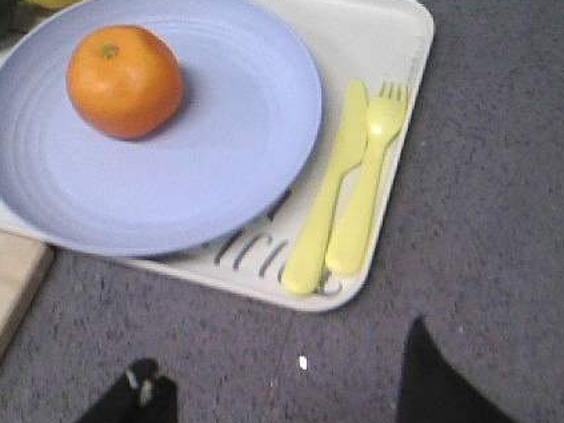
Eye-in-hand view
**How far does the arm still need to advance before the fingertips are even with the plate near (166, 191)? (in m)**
Estimated 0.308 m.

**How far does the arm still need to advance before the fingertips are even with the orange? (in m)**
Estimated 0.304 m.

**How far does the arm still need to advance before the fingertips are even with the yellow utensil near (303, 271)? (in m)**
Estimated 0.255 m.

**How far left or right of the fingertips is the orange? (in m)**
My estimate is 0.093 m left.

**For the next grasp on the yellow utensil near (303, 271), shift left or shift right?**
Right, no doubt.

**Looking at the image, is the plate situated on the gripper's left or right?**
Left!

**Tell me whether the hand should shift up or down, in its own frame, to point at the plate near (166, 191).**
You'd move down.

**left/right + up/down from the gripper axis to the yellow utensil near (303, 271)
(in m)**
You'd move 0.015 m right and 0.093 m down.

